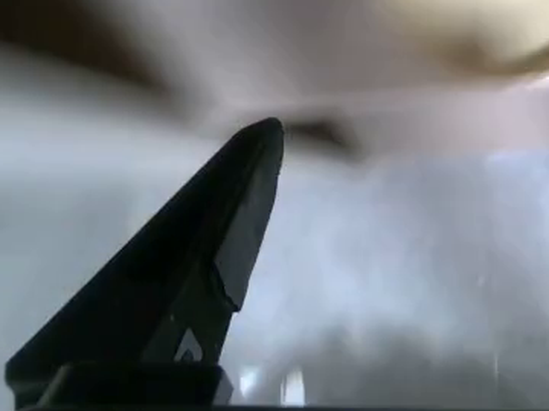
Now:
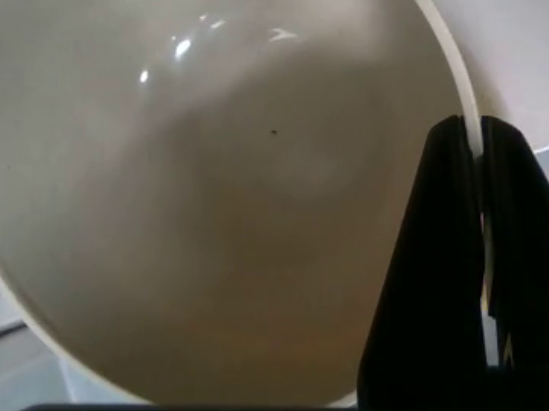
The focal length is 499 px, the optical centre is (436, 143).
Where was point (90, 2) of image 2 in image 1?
out of view
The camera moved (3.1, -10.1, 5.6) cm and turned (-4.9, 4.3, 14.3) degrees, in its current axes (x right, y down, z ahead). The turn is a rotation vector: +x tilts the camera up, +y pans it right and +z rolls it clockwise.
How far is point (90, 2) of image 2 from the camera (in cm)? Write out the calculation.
Same point in image 1: out of view, so can't triangulate
Estimated depth ≈ 15.6 cm
